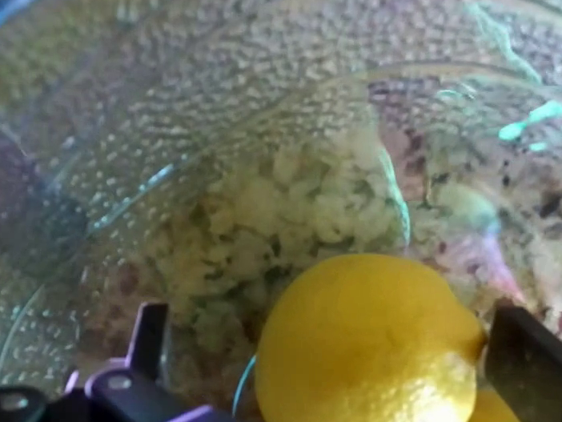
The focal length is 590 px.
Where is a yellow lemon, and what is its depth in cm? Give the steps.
Position in the image: (374, 339)
Opposite edges: (256, 357), (481, 352)
Apparent size = sqrt((481 - 256)^2 + (357 - 352)^2) = 225 px
Actual size: about 5.9 cm
Distance = focal length * actual size / apparent size = 590 * 5.9 / 225 = 15.5 cm
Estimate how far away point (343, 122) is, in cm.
19.6
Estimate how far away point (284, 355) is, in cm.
15.6
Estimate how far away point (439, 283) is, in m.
0.16
